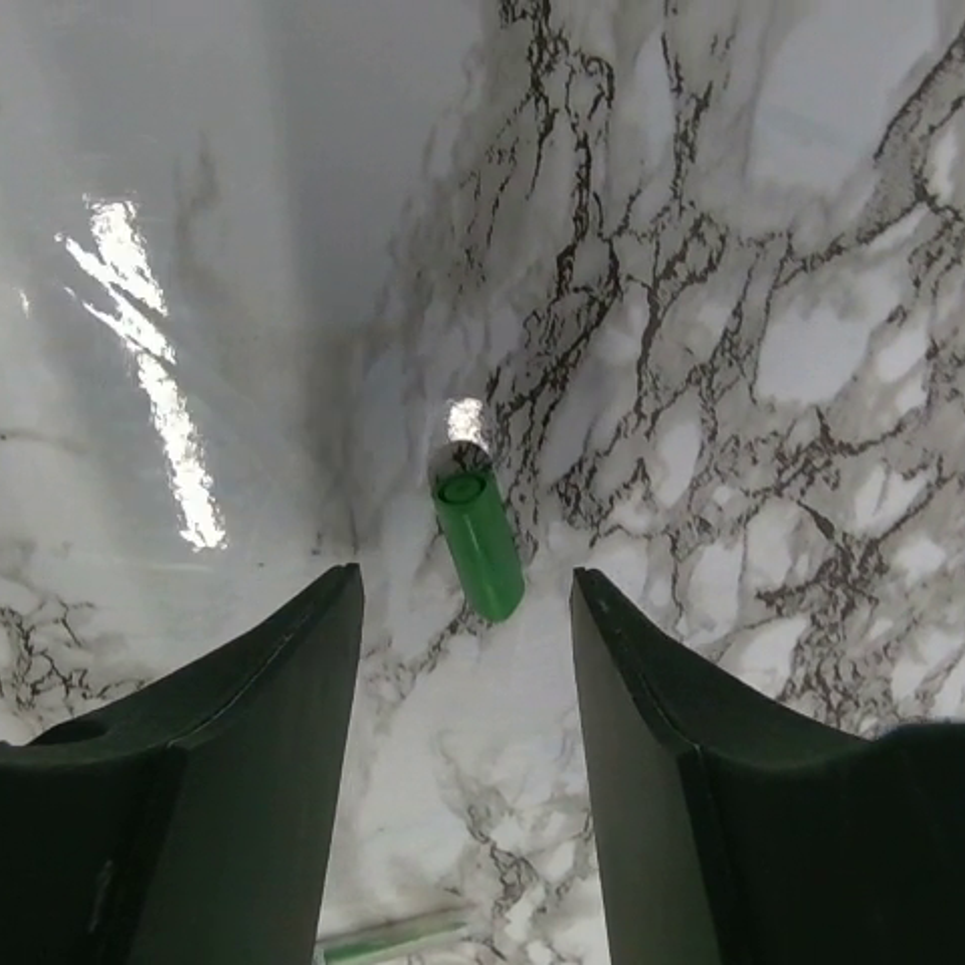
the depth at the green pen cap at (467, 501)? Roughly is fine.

Looking through the camera, the green pen cap at (467, 501) is about 14 cm away.

